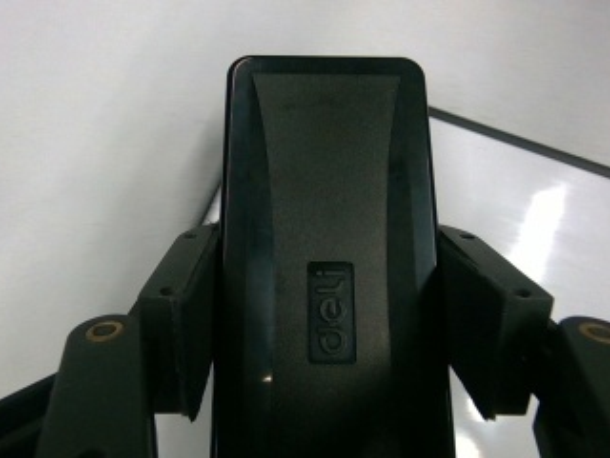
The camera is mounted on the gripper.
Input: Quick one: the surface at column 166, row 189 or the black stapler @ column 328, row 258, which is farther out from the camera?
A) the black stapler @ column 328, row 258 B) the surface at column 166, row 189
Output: B
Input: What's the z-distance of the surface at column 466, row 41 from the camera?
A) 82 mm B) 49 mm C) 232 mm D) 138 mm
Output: D
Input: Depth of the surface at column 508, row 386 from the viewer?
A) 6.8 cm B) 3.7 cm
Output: A
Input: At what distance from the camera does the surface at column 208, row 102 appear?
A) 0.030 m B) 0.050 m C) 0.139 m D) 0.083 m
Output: C
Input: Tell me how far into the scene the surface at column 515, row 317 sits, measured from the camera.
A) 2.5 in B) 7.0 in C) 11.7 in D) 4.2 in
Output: A
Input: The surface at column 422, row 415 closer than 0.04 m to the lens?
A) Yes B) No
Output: B
